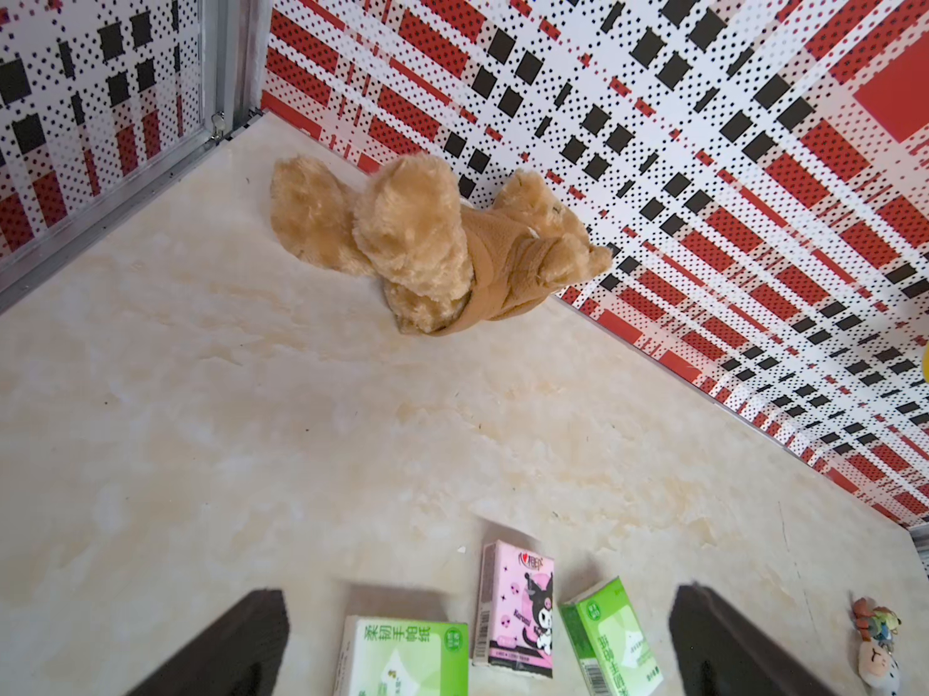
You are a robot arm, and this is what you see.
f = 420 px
**Question:** how far left right up down to get on the box seen at x=515, y=621
1: left by 0.027 m, down by 0.183 m
2: right by 0.027 m, up by 0.183 m
3: right by 0.027 m, down by 0.183 m
4: left by 0.027 m, up by 0.183 m
**Answer:** 3

**Question:** Quick one: fingertip distance to the green packet seen at x=402, y=663?
1: 0.187 m
2: 0.085 m
3: 0.126 m
4: 0.057 m
**Answer:** 1

**Question:** How far should I advance the hand so its fingertips are level with the box seen at x=515, y=621?
1: 0.247 m
2: 0.120 m
**Answer:** 2

